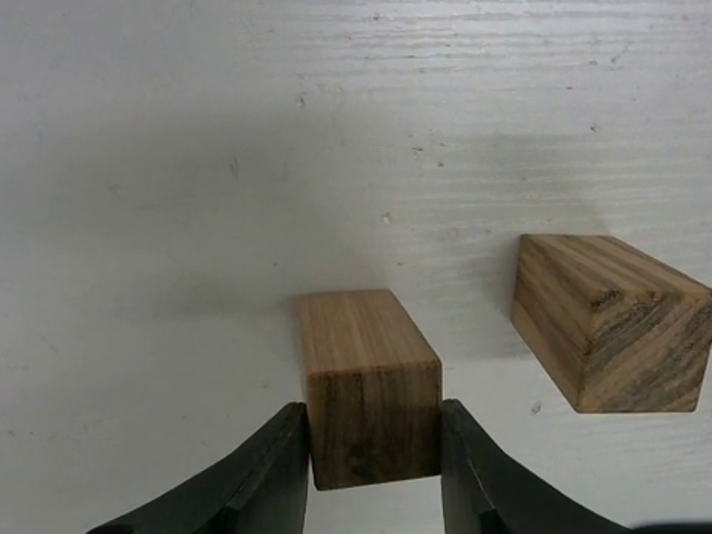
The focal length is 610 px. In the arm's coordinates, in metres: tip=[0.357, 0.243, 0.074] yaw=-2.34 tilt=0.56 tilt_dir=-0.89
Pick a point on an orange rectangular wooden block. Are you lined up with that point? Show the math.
Orange rectangular wooden block: pixel (371, 365)
Spot straight below the gripper: (375, 413)
Error right in the picture ≈ 0.000 m
Error up in the picture ≈ 0.019 m
Picture right, in the arm's axes = (cos(yaw), sin(yaw)) = (cos(-2.34), sin(-2.34)) = (-0.696, -0.718)
Picture up, in the arm's axes = (-sin(yaw), cos(yaw)) = (0.718, -0.696)
Move = error right * picture right + error up * picture up = 0.000 * (-0.696, -0.718) + 0.019 * (0.718, -0.696) = (0.014, -0.013) m
Target = tip + move = (0.357, 0.243) + (0.014, -0.013) = (0.371, 0.230) m
Length of the move = sqrt(0.014^2 + (-0.013)^2) = 0.019 m
Lined up (within 0.02 m)? 0.019 < 0.02, so yes
